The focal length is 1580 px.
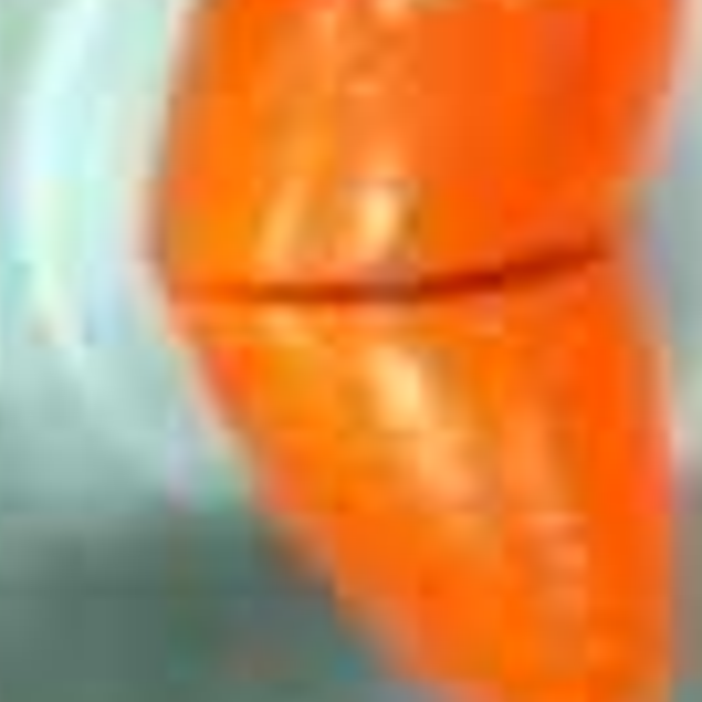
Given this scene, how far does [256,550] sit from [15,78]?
5.5 centimetres

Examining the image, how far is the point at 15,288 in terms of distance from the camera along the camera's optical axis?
0.515 ft

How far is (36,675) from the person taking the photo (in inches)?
5.87

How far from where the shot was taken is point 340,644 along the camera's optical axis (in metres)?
0.166

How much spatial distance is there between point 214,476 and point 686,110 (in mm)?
61

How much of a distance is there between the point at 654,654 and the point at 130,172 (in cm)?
6.7

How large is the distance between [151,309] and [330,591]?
0.118ft

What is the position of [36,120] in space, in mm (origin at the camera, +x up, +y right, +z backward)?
(22, -30, -152)

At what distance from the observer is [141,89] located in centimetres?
15.1

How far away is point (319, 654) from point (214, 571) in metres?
0.014

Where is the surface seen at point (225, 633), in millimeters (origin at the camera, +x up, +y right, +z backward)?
(-29, -13, -164)

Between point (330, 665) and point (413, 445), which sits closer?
point (413, 445)

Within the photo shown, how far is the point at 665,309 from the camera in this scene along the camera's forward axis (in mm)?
161

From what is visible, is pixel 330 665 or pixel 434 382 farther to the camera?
pixel 330 665

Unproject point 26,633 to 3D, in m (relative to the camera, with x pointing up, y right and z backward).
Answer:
(-0.027, -0.031, -0.151)

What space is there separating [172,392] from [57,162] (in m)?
0.027

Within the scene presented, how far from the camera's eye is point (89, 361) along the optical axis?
0.162 m

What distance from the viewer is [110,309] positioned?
0.527 feet

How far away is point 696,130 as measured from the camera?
0.503ft

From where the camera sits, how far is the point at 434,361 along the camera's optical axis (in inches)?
5.13
